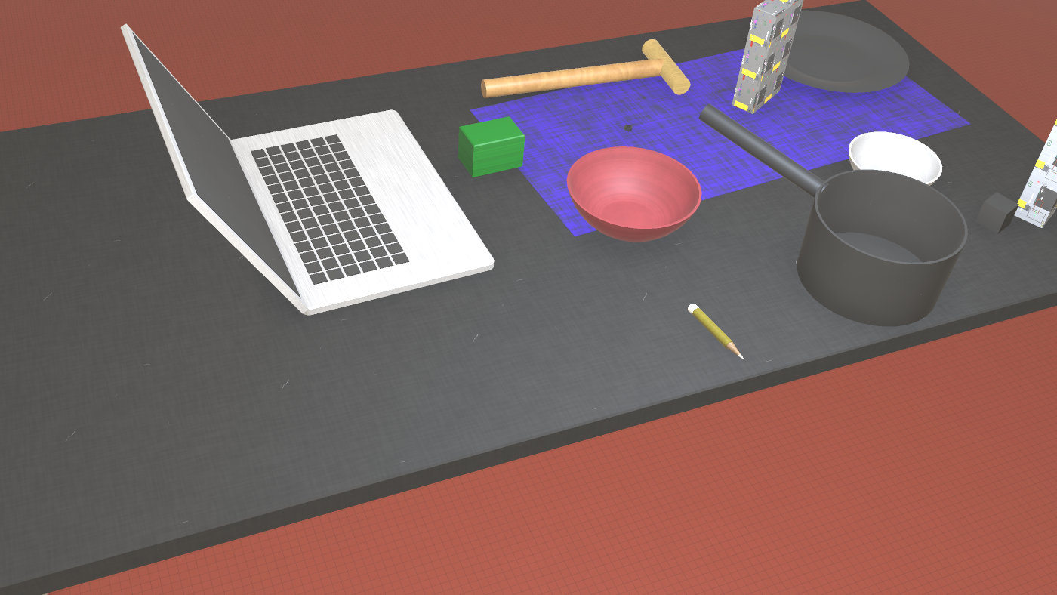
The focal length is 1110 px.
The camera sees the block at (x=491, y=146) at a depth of 4.5 feet.
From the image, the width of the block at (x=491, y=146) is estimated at 0.3 feet.
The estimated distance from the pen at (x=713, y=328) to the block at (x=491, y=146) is 1.2 feet.
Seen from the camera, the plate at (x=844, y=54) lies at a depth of 5.5 feet.
